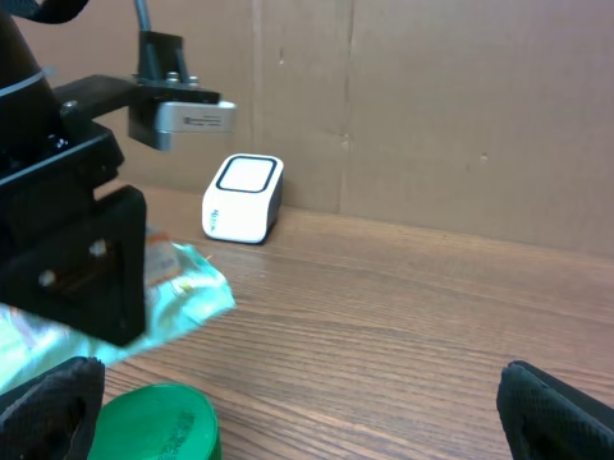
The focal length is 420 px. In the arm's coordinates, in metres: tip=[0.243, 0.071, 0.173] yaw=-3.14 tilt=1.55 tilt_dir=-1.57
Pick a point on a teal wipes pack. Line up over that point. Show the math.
Teal wipes pack: at (19, 344)
Spot straight below the gripper: below the image
Gap right in the image ≈ -0.122 m
Gap up in the image ≈ 0.068 m
Image right, in the arm's axes = (cos(yaw), sin(yaw)) = (cos(-3.14), sin(-3.14)) = (-1.000, -0.002)
Image up, in the arm's axes = (-sin(yaw), cos(yaw)) = (0.002, -1.000)
Move = gap right × image right + gap up × image up = -0.122 × (-1.000, -0.002) + 0.068 × (0.002, -1.000) = (0.122, -0.068) m
Goal = tip + move = (0.243, 0.071) + (0.122, -0.068) = (0.365, 0.003) m
Length of the move = √(0.122² + (-0.068)²) = 0.140 m
Lined up before the move (within 0.02 m)? 0.140 ≥ 0.02, so no
